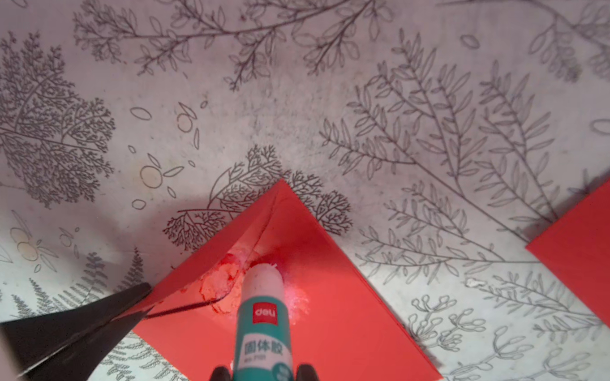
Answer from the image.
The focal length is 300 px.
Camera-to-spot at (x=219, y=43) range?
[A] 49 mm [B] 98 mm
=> B
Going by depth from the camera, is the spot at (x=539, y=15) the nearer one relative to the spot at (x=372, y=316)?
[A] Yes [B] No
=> A
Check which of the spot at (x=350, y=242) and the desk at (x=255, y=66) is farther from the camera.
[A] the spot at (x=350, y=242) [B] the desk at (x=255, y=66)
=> A
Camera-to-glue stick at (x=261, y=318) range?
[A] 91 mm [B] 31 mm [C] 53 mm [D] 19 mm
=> A
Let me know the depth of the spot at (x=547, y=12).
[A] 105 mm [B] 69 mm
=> A
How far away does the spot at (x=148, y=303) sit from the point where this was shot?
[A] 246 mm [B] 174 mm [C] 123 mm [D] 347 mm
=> C
